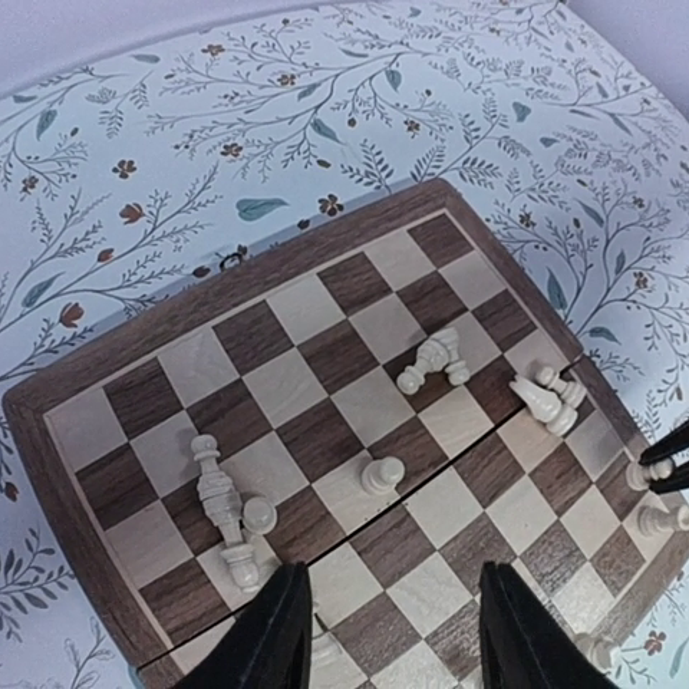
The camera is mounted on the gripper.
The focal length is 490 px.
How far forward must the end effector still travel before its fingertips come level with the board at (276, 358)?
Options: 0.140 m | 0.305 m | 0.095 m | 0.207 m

0.140 m

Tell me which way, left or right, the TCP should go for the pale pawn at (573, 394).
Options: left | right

right

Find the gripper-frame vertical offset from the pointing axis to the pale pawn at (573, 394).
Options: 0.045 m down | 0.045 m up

0.045 m down

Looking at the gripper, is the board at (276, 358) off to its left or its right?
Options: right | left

left

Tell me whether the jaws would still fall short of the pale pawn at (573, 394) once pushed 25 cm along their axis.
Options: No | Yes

No

